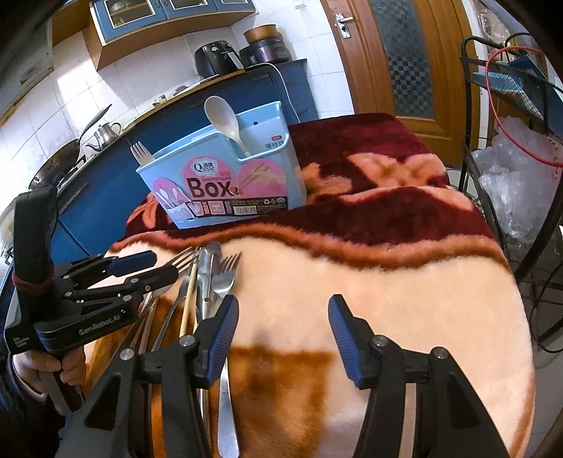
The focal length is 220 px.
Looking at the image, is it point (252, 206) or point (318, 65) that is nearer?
point (252, 206)

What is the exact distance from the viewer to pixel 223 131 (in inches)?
8.33

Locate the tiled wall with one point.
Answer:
[46, 115]

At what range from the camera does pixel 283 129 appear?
0.21 m

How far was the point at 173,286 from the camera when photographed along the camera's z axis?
0.20 m

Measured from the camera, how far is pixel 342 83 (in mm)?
1101

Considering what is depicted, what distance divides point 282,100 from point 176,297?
127.3 centimetres

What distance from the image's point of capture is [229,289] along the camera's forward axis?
16.8cm

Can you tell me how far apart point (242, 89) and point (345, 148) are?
2.929 feet

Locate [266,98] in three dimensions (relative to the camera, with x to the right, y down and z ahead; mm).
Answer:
(-88, -804, 987)

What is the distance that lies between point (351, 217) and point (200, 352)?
0.537 ft

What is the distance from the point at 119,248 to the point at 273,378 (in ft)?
1.20

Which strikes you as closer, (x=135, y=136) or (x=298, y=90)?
(x=135, y=136)

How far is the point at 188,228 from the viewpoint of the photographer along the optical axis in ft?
0.90

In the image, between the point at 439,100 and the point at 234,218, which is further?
the point at 439,100

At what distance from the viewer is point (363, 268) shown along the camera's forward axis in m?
0.15

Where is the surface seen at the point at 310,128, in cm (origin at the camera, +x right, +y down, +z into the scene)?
(5.9, -23.9, 39.7)

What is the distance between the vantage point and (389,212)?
176 mm
